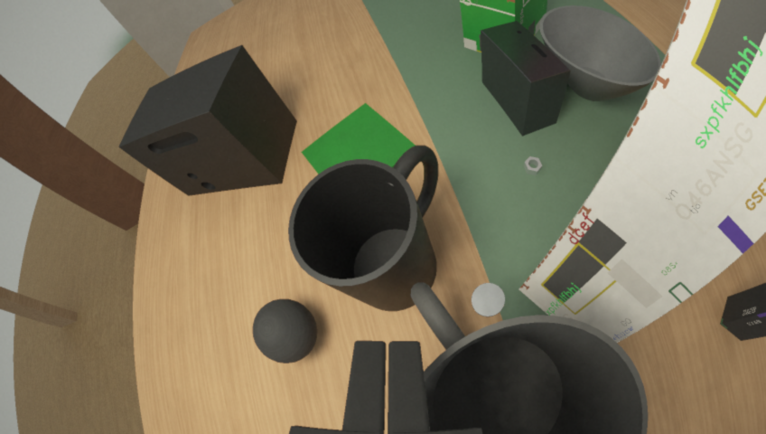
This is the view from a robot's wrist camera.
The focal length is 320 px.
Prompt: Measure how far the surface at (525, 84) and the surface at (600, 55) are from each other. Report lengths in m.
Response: 0.14

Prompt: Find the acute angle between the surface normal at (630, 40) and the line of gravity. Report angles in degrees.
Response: 63

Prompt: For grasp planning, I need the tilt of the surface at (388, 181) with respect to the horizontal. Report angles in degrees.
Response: 90

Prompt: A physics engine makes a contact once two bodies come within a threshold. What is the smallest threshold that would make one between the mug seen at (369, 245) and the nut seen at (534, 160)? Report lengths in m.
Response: 0.08

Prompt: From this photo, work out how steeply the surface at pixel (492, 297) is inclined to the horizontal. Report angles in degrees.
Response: 0

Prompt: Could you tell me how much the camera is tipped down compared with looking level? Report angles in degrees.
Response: 62

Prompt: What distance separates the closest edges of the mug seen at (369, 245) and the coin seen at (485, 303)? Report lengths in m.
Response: 0.03

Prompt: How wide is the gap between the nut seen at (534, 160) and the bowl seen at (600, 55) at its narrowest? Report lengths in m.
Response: 0.08

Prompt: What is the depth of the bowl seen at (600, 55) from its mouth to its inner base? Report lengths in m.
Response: 0.05

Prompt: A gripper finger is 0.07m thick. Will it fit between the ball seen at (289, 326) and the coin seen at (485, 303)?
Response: yes

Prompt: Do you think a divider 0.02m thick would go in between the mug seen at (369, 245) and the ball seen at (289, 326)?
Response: yes

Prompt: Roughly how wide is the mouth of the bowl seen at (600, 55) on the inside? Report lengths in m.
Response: 0.11

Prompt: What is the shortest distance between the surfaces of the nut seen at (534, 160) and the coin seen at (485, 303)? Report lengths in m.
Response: 0.09

